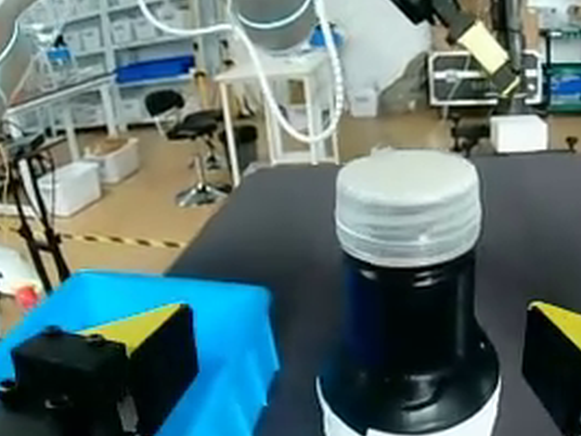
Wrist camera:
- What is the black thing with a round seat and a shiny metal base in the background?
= A swivel stool or chair
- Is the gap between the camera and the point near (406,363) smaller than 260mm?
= Yep.
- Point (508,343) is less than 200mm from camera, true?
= Nope.
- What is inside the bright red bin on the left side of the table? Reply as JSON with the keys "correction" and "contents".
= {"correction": "The bin on the left is bright blue, not red.", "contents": "can't be made out clearly"}
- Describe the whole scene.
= A dark bottle with a pale screw top stands on a dark tabletop between two black and yellow gripper fingers, with a plastic bin to its left. Behind the table is a cluttered lab or workshop with shelves of boxes, a stool, a small table and a hard equipment case. Parts of robot arms and a looping pale cable show near the top.
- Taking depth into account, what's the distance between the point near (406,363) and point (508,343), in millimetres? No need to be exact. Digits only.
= 232
